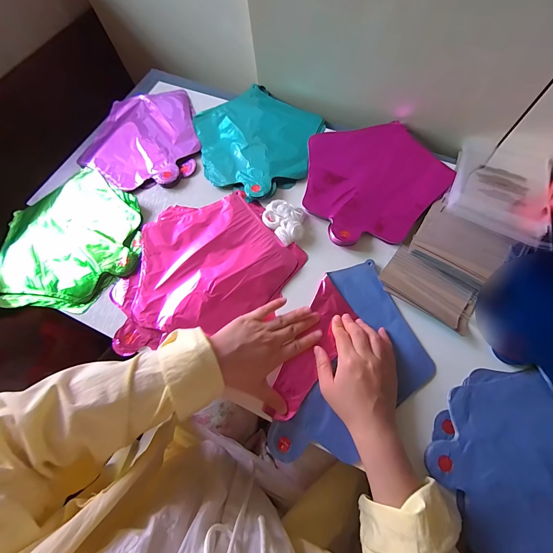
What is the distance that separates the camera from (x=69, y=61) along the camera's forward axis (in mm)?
823

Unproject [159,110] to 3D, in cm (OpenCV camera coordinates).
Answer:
(-23.3, -33.2, 55.8)

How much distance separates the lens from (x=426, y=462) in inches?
12.41

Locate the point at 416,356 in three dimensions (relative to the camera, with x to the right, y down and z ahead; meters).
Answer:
(0.180, 0.103, 0.359)

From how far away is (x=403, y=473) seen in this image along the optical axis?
0.280 metres

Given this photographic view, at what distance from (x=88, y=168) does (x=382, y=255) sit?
0.548 m

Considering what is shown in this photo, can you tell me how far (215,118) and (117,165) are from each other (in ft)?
0.670

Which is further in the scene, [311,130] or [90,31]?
[90,31]

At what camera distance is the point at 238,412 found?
0.479m

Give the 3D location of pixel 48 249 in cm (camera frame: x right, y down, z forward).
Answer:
(-37.1, -4.3, 45.3)

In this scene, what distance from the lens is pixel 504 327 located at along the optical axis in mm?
368

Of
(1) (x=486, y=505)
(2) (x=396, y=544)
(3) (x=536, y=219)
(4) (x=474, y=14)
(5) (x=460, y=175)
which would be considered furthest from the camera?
(4) (x=474, y=14)

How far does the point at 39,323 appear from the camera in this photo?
0.860 metres

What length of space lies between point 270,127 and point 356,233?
27.3cm

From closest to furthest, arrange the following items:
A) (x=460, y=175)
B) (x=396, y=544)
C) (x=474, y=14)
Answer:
(x=396, y=544), (x=460, y=175), (x=474, y=14)

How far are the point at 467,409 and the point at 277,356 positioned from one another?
0.235m

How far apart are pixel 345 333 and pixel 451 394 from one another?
14.6 cm

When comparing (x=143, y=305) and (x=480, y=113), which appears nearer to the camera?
(x=143, y=305)

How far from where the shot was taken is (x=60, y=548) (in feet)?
0.621

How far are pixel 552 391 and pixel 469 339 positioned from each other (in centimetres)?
10.2

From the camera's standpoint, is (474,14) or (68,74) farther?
(68,74)

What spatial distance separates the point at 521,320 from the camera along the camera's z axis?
364 mm

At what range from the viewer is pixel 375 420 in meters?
0.304
